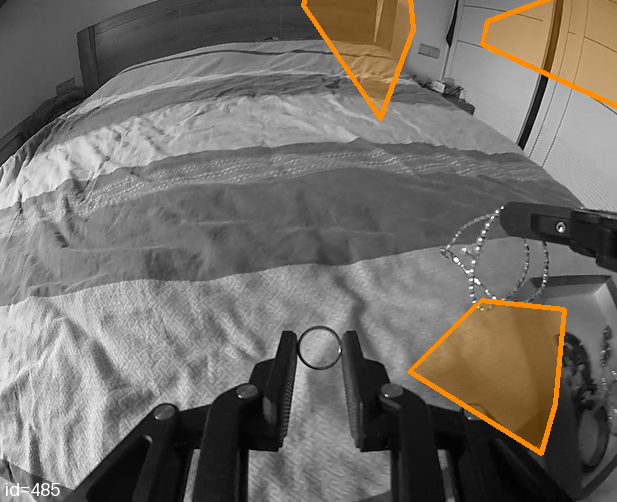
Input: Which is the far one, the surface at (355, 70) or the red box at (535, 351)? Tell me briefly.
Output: I think the surface at (355, 70).
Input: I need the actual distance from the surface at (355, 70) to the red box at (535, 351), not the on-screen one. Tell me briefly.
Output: 1.197 metres
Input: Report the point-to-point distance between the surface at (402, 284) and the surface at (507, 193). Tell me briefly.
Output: Close to 0.292 metres.
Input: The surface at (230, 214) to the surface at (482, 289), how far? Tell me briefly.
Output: Approximately 0.257 metres.
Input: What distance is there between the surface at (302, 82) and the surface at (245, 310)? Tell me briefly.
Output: I'd say 0.793 metres.
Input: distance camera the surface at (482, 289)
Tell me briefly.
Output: I'd estimate 0.213 metres.
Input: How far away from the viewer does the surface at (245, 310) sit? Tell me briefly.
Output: 0.196 metres or so.
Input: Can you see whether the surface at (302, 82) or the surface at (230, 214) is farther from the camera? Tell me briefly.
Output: The surface at (302, 82), it's more distant.
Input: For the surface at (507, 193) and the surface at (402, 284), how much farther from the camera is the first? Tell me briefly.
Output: 0.124 metres farther.
